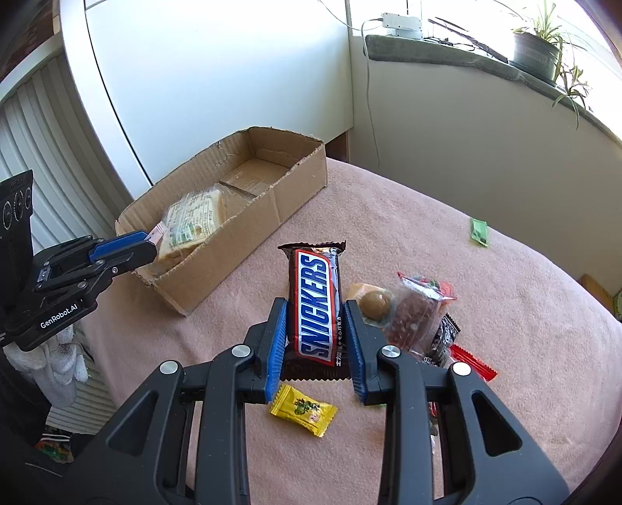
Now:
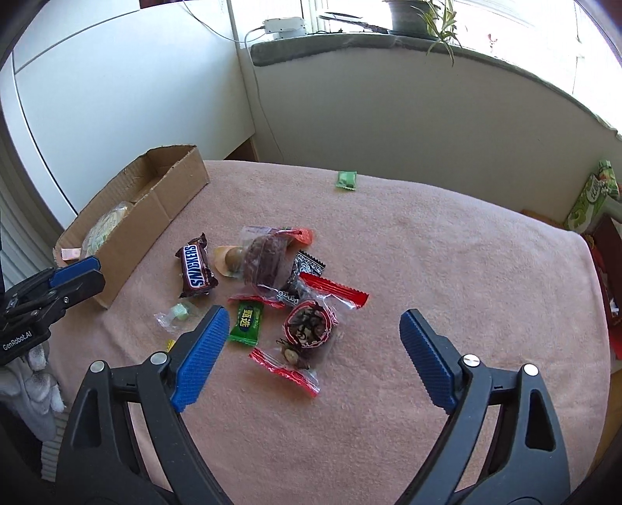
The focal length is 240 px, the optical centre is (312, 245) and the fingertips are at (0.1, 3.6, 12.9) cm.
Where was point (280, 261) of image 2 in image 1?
[431, 325]
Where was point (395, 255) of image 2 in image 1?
[514, 331]
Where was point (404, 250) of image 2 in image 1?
[521, 327]
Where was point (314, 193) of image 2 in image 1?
[450, 239]
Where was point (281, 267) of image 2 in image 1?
[429, 331]
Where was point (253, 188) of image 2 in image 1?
[385, 213]
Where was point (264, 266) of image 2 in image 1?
[420, 331]
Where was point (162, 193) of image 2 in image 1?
[281, 194]
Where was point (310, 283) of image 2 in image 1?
[455, 355]
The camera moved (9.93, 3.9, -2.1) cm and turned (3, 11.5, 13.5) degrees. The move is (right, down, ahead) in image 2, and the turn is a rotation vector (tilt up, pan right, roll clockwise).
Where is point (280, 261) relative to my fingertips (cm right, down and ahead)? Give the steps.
Match in image 1: (431, 325)
Lens distortion: too large to triangulate
Estimated depth ~ 20.2 cm
Right of the camera = (x - centre x) * depth / focal length = (280 - 312) * 20.2 / 240 = -2.7 cm
Down from the camera = (y - centre y) * depth / focal length = (261 - 245) * 20.2 / 240 = 1.3 cm
Offset = (right, down, depth) - fingertips = (-2.7, 1.3, 20.2) - (0.1, 3.6, 12.9) = (-2.8, -2.3, 7.3) cm
Would closing now pinch that exact spot? no
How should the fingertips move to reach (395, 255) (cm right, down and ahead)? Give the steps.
Match in image 1: (514, 331)
Lens distortion: too large to triangulate
Estimated depth ~ 21.5 cm
Right of the camera ~ 7.8 cm
Down from the camera ~ 1.0 cm
Offset = (right, down, depth) - fingertips = (7.8, 1.0, 21.5) - (0.1, 3.6, 12.9) = (7.7, -2.6, 8.6) cm
Would closing now pinch that exact spot? no
